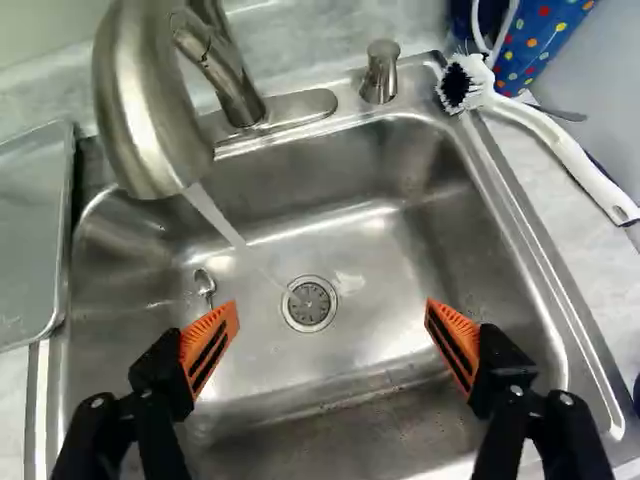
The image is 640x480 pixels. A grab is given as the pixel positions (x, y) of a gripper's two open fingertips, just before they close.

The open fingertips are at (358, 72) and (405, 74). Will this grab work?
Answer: Yes

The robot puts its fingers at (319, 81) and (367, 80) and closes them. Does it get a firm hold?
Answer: No

